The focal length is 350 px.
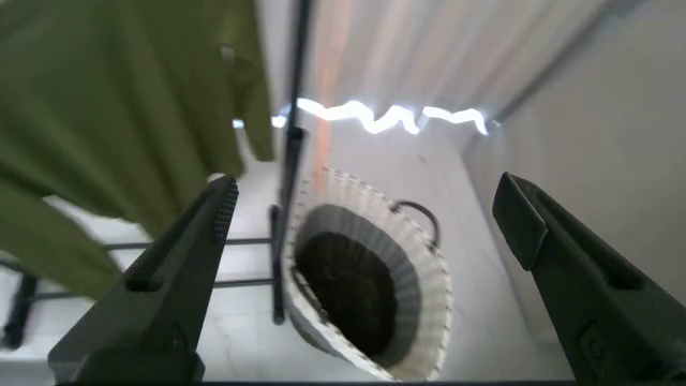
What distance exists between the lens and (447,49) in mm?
1270

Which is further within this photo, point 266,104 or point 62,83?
point 266,104

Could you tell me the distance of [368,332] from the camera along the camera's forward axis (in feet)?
3.734

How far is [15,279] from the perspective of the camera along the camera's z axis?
96.9 cm

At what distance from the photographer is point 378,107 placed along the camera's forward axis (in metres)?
1.540

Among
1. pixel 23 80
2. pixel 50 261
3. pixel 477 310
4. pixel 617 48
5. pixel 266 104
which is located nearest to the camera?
pixel 23 80

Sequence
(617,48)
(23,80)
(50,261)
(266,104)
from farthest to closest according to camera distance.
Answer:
1. (617,48)
2. (266,104)
3. (50,261)
4. (23,80)

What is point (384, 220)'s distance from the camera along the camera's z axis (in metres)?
0.934

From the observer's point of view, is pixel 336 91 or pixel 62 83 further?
pixel 336 91

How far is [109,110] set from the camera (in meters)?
0.427

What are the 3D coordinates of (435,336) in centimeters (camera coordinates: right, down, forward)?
(21.4, 32.4, 78.1)

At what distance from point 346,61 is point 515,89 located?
77.1 cm

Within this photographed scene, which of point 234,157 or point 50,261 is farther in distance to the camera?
point 234,157

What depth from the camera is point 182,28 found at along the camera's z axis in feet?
1.435

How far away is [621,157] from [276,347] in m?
1.182

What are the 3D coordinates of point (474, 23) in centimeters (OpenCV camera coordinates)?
(45.5, -58.1, 117.6)

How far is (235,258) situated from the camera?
45.46 inches

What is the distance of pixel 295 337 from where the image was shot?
3.647 ft

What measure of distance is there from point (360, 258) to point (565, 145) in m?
0.789

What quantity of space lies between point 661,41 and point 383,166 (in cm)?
93.1

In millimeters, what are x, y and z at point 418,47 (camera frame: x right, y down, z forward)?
(282, -528, 1255)

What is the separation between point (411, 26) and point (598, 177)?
2.521 feet

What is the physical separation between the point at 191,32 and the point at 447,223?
1.214 metres
